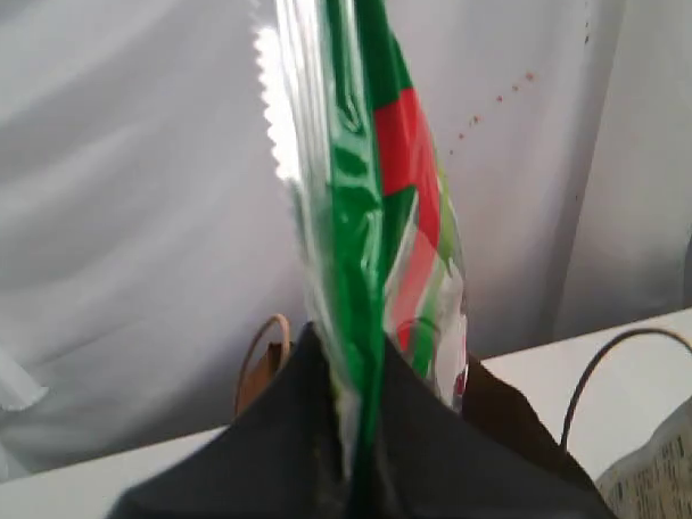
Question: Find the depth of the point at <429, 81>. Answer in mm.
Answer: Approx. 626 millimeters.

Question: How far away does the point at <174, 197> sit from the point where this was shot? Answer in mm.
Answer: Approx. 661 millimeters.

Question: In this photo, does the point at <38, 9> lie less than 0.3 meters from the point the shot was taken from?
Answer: No.

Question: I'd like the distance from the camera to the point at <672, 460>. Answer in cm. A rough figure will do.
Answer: Approx. 38 centimeters.

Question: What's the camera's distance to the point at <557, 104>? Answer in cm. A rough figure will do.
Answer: Approx. 66 centimeters.

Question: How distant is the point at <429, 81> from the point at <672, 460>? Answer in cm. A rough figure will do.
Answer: Approx. 43 centimeters.

